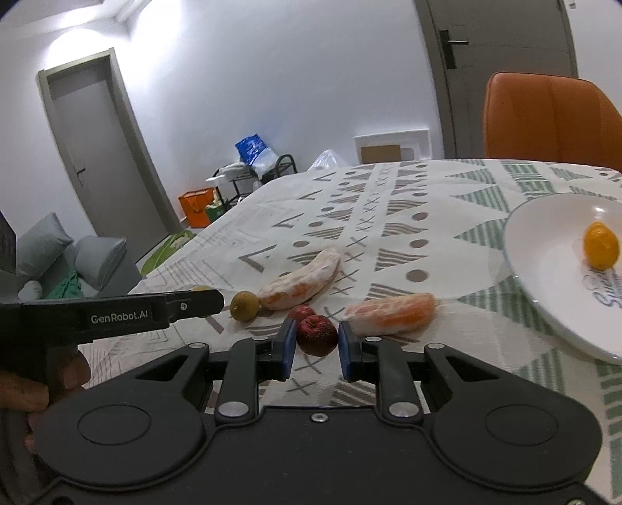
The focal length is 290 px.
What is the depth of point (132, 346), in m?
0.24
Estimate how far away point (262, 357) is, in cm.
9.3
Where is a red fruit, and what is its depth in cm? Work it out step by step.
Pixel: (316, 335)
Edges: (317, 315), (317, 356)
Span in pixels = 356 - 315 = 41 px
True span ~ 1.9 cm
Depth = focal length * true span / span in pixels = 290 * 1.9 / 41 = 13.4 cm
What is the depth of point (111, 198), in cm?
200.4
